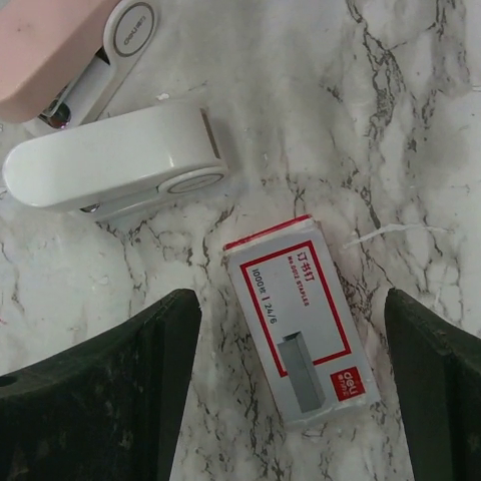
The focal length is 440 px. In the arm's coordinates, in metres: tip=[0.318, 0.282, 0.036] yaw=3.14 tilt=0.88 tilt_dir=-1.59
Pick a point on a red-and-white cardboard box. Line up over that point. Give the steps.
Red-and-white cardboard box: at (286, 285)
Where the gripper would land: (290, 296)
Error right in the image ≈ -0.001 m
Error up in the image ≈ 0.004 m
Image right, in the arm's axes = (cos(yaw), sin(yaw)) = (cos(3.14), sin(3.14)) = (-1.000, 0.002)
Image up, in the arm's axes = (-sin(yaw), cos(yaw)) = (-0.002, -1.000)
Move = error right * image right + error up * image up = -0.001 * (-1.000, 0.002) + 0.004 * (-0.002, -1.000) = (0.001, -0.004) m
New position = tip + move = (0.318, 0.282) + (0.001, -0.004) = (0.319, 0.278) m
Length of the move = sqrt(0.001^2 + (-0.004)^2) = 0.004 m
Lined up to begin with (within 0.02 m)? 0.004 < 0.02, so yes
